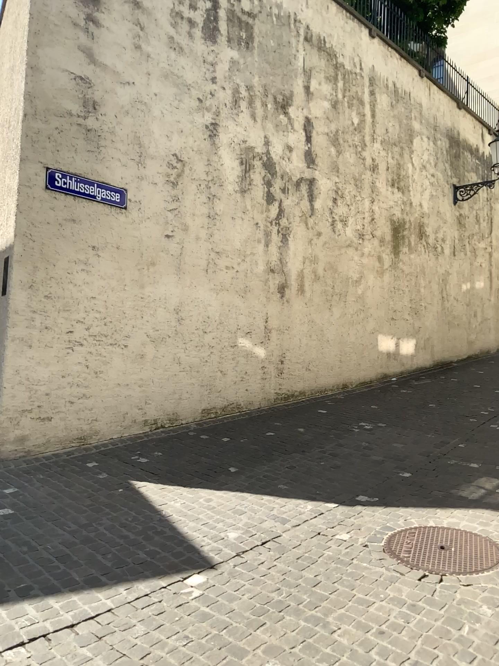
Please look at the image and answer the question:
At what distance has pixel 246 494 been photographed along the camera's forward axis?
455cm

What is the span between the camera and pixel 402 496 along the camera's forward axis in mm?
4480

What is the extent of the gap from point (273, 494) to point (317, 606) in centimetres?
175

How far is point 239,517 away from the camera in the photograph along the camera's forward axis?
405 centimetres

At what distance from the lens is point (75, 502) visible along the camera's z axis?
162 inches

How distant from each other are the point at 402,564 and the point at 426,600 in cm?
39

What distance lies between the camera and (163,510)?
4082 millimetres

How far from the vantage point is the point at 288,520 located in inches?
158

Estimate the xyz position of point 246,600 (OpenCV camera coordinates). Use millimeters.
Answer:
(-19, 1400, 2879)

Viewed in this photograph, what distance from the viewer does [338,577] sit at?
3135 mm

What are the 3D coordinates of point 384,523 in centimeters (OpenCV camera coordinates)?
(96, 137, 397)

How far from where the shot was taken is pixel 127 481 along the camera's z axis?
180 inches

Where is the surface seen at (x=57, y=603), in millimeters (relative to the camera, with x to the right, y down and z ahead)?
(-989, 1392, 2836)

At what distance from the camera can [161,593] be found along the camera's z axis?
9.71 ft
